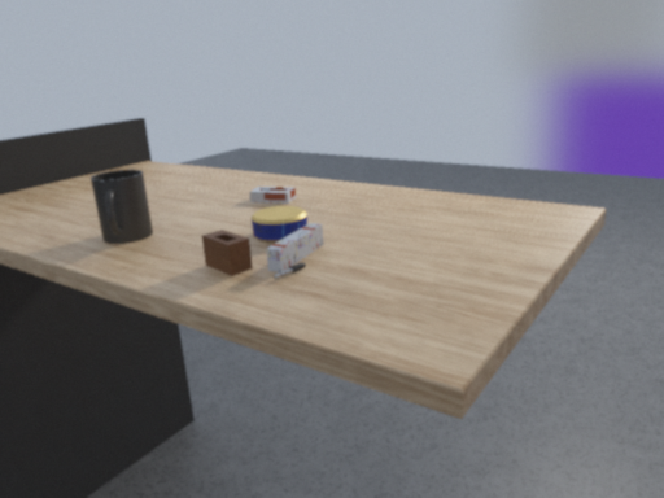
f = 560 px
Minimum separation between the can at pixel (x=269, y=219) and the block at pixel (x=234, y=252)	2.9 inches
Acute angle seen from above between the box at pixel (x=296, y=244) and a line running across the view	62°
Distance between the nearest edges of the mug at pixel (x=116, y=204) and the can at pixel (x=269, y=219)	6.7 inches
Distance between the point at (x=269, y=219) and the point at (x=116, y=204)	9.3 inches
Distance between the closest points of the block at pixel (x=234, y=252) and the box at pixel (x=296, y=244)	1.0 inches
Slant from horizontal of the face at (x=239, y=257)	90°
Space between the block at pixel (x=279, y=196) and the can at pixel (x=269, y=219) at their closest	5.5 inches
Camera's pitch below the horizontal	20°
